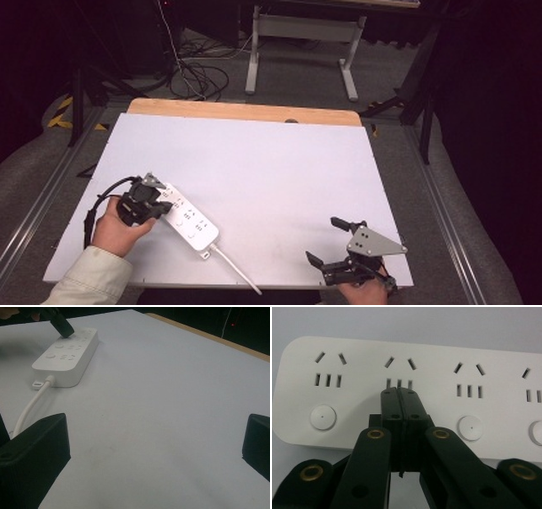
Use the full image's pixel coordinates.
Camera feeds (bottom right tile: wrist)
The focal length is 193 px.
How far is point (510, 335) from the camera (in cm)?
15.7
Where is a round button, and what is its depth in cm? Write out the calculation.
Position in the image: (323, 416)
Endpoints: (310, 418), (335, 418)
Span in pixels = 335 − 310 = 25 px
True span ≈ 1.4 cm
Depth = focal length × true span / span in pixels = 193 × 1.4 / 25 = 10.8 cm
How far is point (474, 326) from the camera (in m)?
0.158
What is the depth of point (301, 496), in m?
0.051
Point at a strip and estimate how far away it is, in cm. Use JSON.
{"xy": [470, 364], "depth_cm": 11.8}
